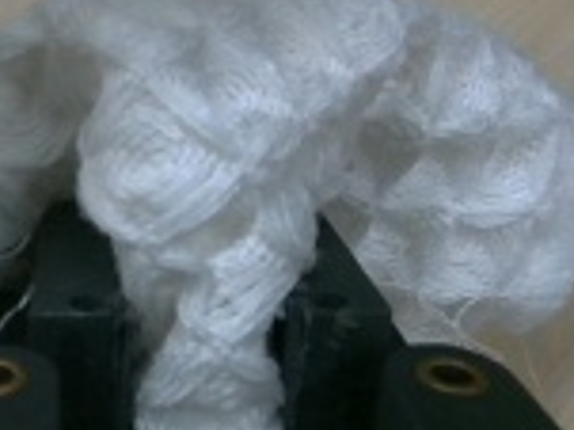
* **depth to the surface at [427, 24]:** 10.0 cm.
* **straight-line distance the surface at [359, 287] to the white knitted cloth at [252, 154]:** 1.7 cm.
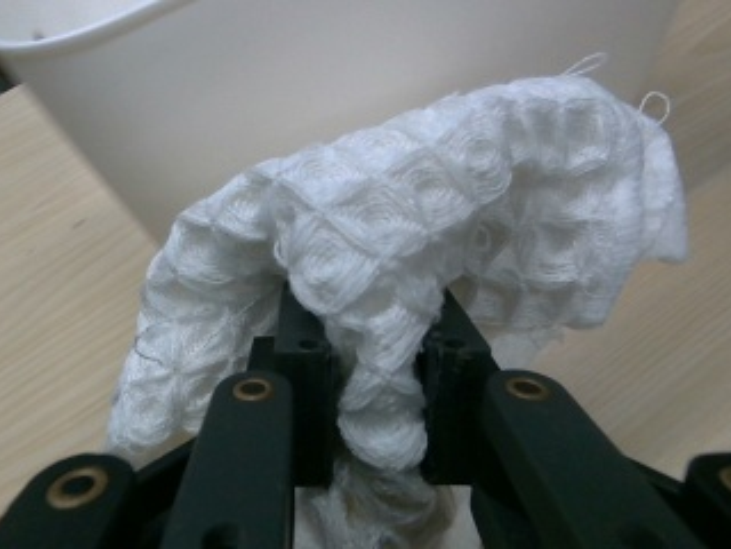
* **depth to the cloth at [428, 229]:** 8.4 cm.
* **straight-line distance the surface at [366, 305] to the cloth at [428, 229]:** 1.6 cm.
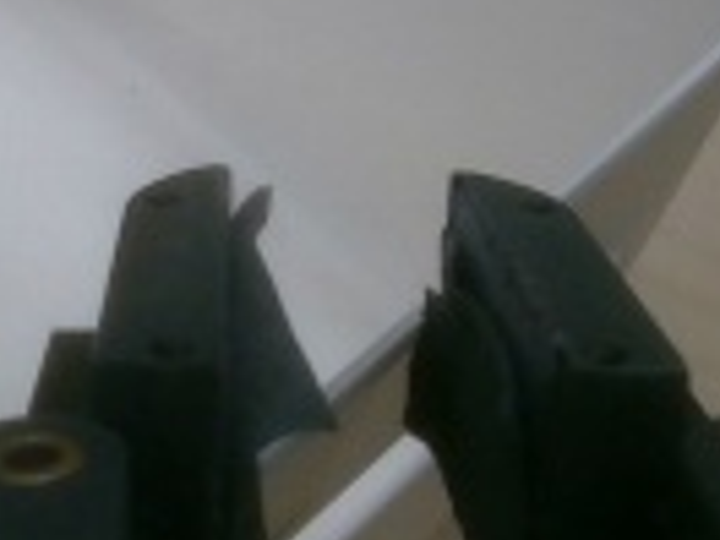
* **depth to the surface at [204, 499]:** 7.6 cm.
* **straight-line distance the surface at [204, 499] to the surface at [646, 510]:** 2.8 cm.
